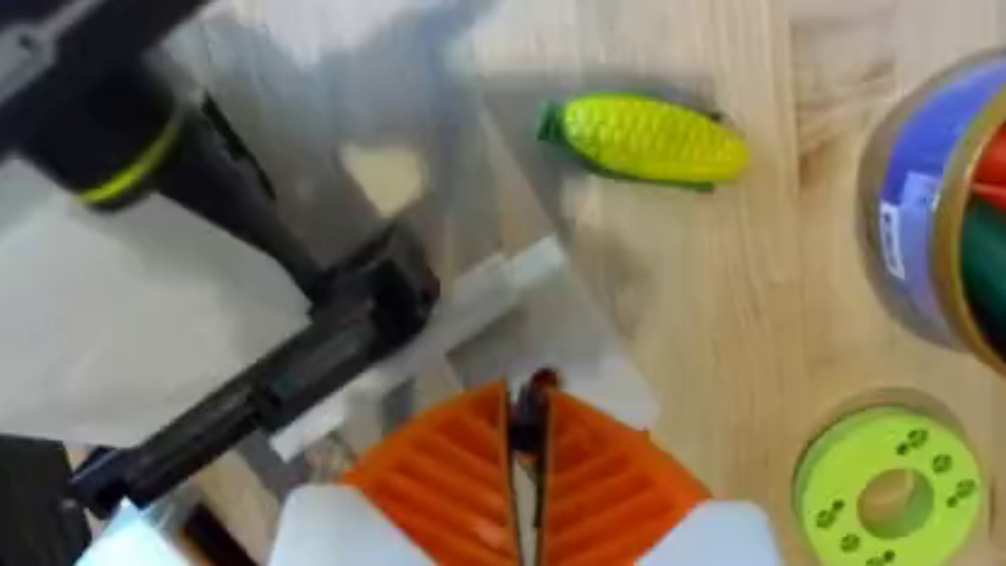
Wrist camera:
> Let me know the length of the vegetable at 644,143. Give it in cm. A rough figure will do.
roughly 9 cm
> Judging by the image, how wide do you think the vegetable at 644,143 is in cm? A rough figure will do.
roughly 3 cm
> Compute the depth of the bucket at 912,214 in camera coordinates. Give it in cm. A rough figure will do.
roughly 34 cm
